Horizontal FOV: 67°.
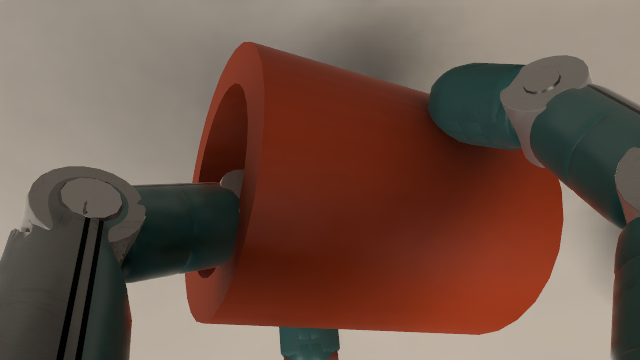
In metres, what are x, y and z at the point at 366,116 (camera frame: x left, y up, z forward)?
(-0.010, 0.014, 0.103)

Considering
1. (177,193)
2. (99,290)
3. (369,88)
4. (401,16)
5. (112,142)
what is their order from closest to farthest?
(99,290)
(177,193)
(369,88)
(401,16)
(112,142)

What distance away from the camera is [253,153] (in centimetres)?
9.3

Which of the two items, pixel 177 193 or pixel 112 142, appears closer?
pixel 177 193

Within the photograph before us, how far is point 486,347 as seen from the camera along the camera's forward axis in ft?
0.908

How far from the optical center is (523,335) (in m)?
0.270

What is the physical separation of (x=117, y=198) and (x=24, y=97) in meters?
0.159

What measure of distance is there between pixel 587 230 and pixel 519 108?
16.8 cm

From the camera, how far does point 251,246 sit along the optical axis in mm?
90

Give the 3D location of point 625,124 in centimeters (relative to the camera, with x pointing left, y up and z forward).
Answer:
(-4.7, 0.9, 7.5)

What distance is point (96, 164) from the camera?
0.724 ft

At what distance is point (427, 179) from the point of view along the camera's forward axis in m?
0.105

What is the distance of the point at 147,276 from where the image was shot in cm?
8.6

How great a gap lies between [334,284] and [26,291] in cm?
5.7

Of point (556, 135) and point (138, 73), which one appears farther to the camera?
point (138, 73)

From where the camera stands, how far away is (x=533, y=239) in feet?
0.384

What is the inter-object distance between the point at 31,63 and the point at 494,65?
7.10 inches

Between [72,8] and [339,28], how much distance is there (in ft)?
0.332

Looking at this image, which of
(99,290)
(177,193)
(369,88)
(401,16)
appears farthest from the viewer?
(401,16)

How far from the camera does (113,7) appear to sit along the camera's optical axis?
182mm

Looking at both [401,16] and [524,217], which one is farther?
[401,16]

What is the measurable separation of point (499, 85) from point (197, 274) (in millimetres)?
83

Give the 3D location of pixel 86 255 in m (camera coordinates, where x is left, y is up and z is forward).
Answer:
(0.033, -0.011, 0.069)
